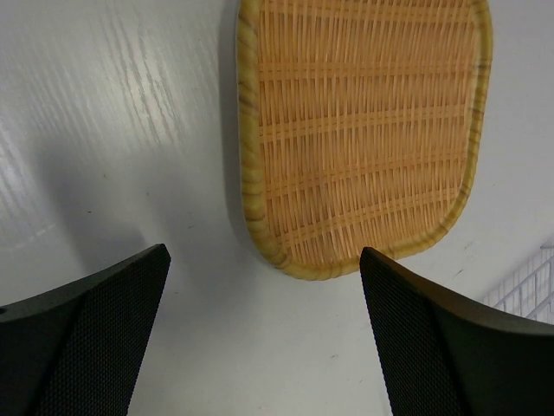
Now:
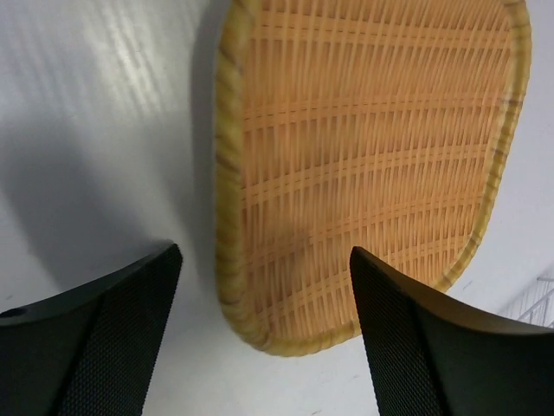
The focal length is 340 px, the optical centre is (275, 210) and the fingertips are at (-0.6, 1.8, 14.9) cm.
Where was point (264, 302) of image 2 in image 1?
[281, 228]
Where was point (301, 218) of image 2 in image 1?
[308, 160]
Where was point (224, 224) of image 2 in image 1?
[247, 150]
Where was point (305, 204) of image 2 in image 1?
[311, 149]
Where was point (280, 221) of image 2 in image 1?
[291, 160]
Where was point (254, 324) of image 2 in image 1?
[274, 243]
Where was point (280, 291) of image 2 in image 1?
[295, 221]
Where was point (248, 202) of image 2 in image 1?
[265, 138]
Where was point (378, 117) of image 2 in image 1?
[366, 80]
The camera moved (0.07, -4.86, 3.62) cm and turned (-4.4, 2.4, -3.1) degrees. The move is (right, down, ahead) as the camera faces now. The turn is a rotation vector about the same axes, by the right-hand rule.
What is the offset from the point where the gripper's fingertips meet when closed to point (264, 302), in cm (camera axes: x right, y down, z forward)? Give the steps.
Match in image 1: (281, 228)
Lens distortion: small
Without the rotation = (281, 228) rotated by (4.4, -2.4, 3.1) degrees = (266, 202)
Shift in y = 202 − 302 = -100 px
Pixels from centre = 202 − 210 = -8 px
Depth = (focal length × move down − pixels from centre × move ahead) ÷ shift = (340 × (-4.86) − (-8) × 3.62) ÷ (-100) = (-1652.4 − (-28.96)) ÷ (-100) = -1623.44 ÷ (-100) = 16.2 cm
Right of the camera = (x − centre x) × depth ÷ focal length = (264 − 275) × 16.2 ÷ 340 = -0.5 cm
Down from the camera = (y − centre y) × depth ÷ focal length = (302 − 210) × 16.2 ÷ 340 = 4.4 cm
Offset = (right, down, depth) − fingertips = (-0.5, 4.4, 16.2) − (-0.6, 1.8, 14.9) = (0.1, 2.6, 1.3) cm
Would the fingertips close on that exact spot? no
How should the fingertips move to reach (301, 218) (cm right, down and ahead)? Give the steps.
Match in image 1: (308, 160)
Lens distortion: small
Without the rotation = (308, 160) rotated by (4.4, -2.4, 3.1) degrees = (297, 135)
Shift in y = 135 − 218 = -83 px
Pixels from centre = 135 − 210 = -75 px
Depth = (focal length × move down − pixels from centre × move ahead) ÷ shift = (340 × (-4.86) − (-75) × 3.62) ÷ (-83) = (-1652.4 − (-271.5)) ÷ (-83) = -1380.9 ÷ (-83) = 16.6 cm
Right of the camera = (x − centre x) × depth ÷ focal length = (301 − 275) × 16.6 ÷ 340 = 1.3 cm
Down from the camera = (y − centre y) × depth ÷ focal length = (218 − 210) × 16.6 ÷ 340 = 0.4 cm
Offset = (right, down, depth) − fingertips = (1.3, 0.4, 16.6) − (-0.6, 1.8, 14.9) = (1.9, -1.4, 1.7) cm
Would the fingertips close on that exact spot? no
